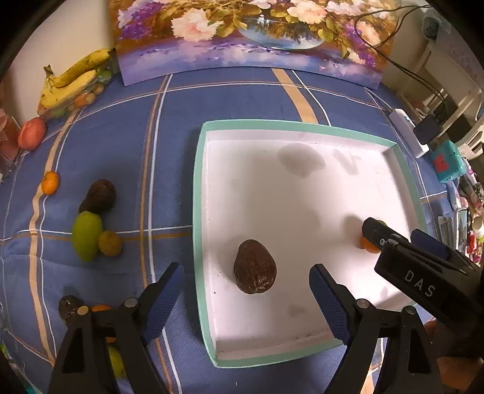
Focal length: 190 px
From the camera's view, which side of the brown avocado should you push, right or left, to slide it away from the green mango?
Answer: Left.
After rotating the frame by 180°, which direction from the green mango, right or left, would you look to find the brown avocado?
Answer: Left.
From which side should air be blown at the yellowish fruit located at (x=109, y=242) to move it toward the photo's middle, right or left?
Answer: Left.
